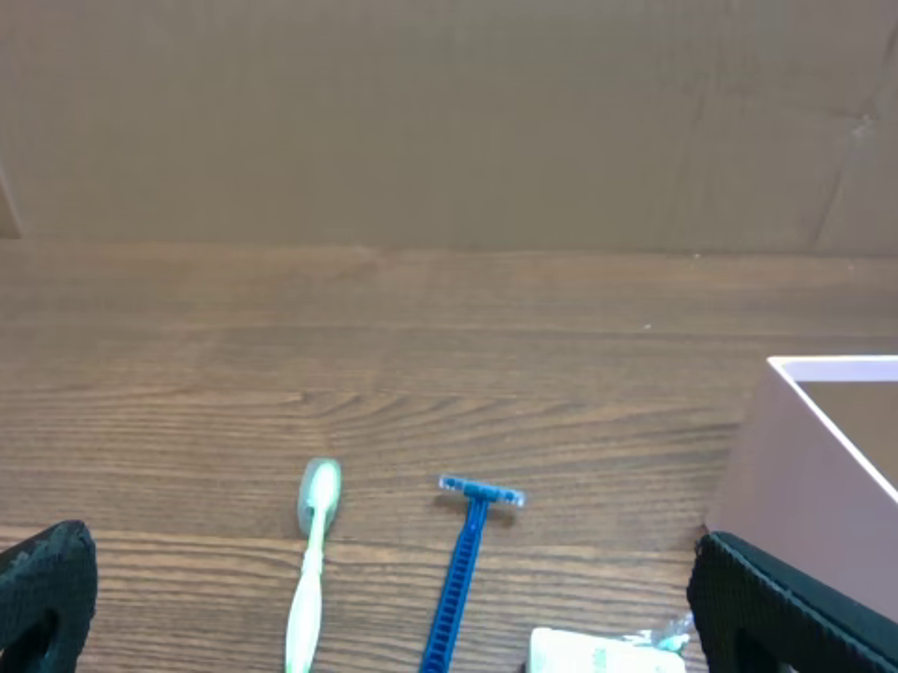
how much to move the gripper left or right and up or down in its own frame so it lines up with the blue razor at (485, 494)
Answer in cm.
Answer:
Right by 4.4 centimeters, then down by 13.5 centimeters
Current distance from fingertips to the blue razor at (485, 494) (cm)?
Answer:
~22.4 centimeters
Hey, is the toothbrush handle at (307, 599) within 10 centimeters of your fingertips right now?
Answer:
No
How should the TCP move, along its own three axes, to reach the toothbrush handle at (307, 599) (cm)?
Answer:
Left by 3.8 centimeters, then down by 14.1 centimeters, then forward by 11.2 centimeters
